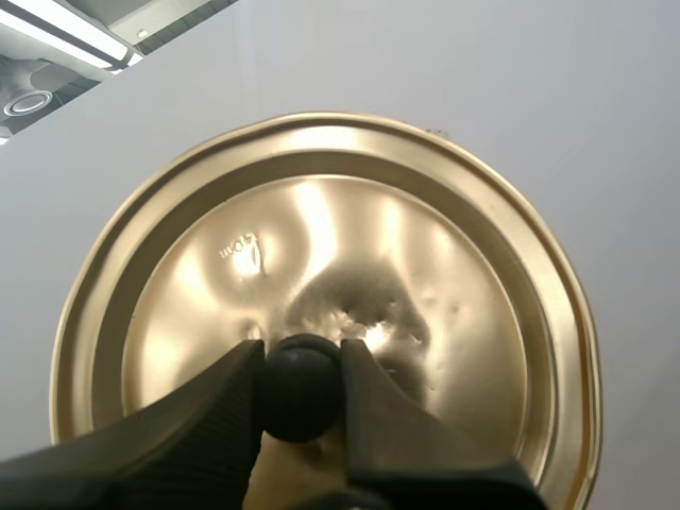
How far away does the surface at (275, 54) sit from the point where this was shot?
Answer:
13.2 in.
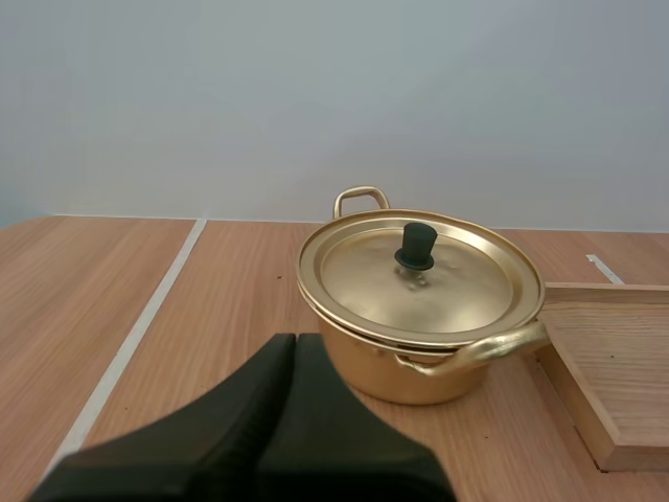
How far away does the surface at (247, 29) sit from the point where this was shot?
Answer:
15.4 in.
